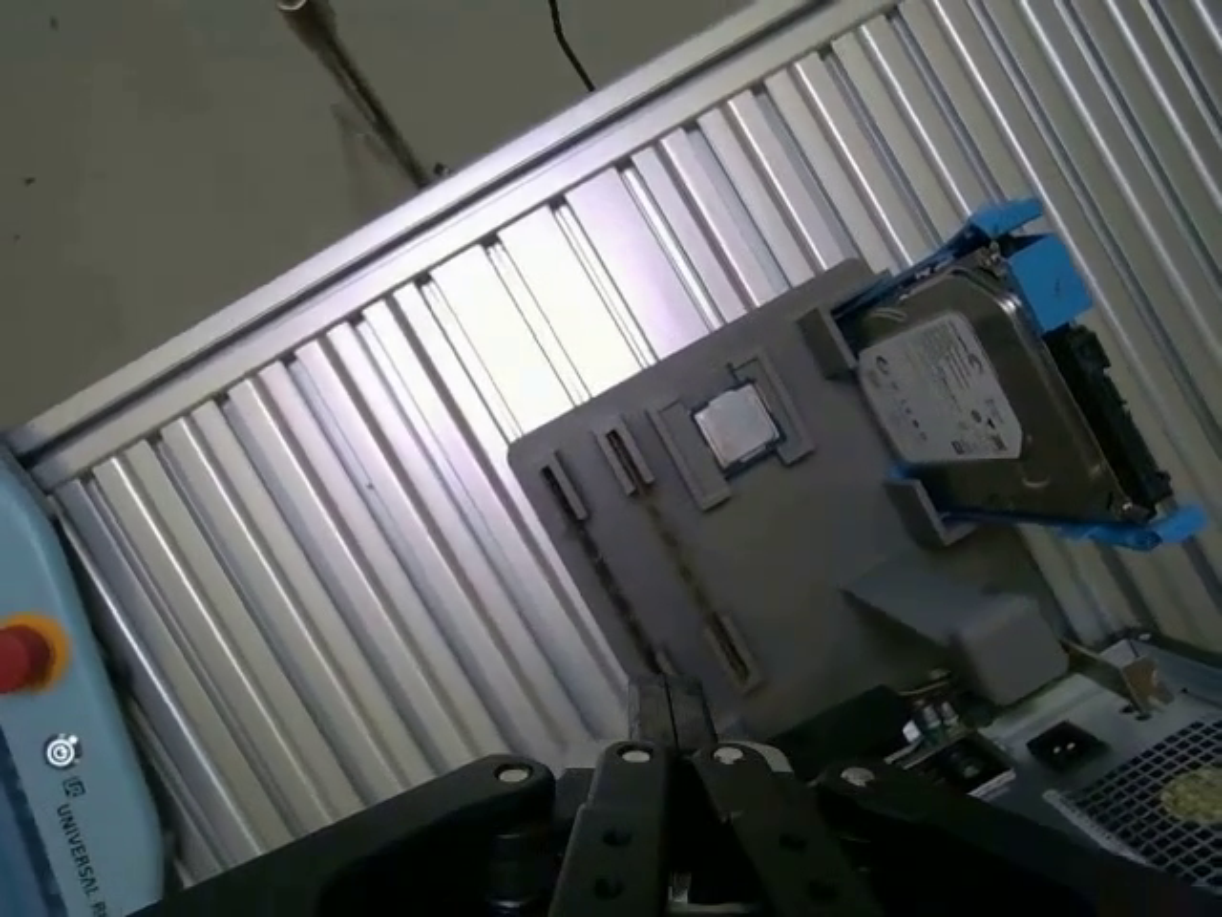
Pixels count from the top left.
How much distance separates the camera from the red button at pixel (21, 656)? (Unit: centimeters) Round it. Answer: 33 cm.
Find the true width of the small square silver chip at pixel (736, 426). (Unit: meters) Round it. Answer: 0.03 m.
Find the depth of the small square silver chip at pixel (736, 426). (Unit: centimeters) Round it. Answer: 37 cm.
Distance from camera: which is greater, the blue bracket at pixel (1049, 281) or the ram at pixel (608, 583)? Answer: The ram.
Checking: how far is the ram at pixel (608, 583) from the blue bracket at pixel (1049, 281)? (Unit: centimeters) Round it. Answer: 23 cm.
